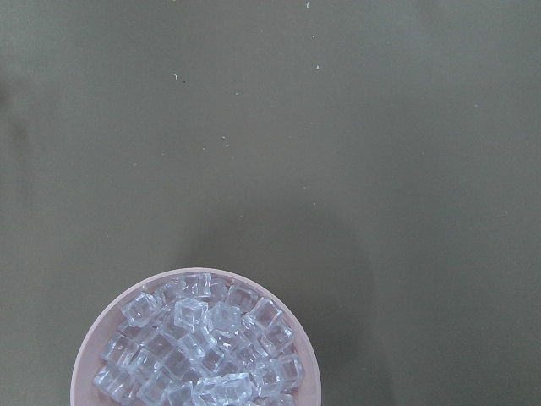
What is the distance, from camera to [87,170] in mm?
422

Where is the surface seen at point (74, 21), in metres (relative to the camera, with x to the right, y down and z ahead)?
(-0.216, -0.203, 0.432)

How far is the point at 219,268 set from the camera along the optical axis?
41.7cm

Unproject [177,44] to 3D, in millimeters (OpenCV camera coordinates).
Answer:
(-102, -176, 431)

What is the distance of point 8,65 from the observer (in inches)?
16.88

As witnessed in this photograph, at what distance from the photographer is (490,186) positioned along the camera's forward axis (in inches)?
16.58

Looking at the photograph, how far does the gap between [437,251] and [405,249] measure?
3.4cm

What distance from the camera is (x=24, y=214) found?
1.373ft

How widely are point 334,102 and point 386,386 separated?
0.304 metres

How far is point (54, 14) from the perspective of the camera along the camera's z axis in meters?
0.433

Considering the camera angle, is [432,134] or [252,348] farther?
[432,134]

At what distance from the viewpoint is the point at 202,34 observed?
43.2 centimetres

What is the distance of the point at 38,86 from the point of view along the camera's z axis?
42.7cm

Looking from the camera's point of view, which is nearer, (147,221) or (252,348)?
(252,348)

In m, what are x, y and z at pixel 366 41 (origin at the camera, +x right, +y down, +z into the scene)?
(0.105, -0.179, 0.431)

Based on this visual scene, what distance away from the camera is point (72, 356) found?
40.9cm

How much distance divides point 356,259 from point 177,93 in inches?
10.33

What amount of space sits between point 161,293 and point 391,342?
0.242 meters

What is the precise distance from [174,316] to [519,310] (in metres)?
0.354

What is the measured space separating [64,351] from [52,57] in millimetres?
317
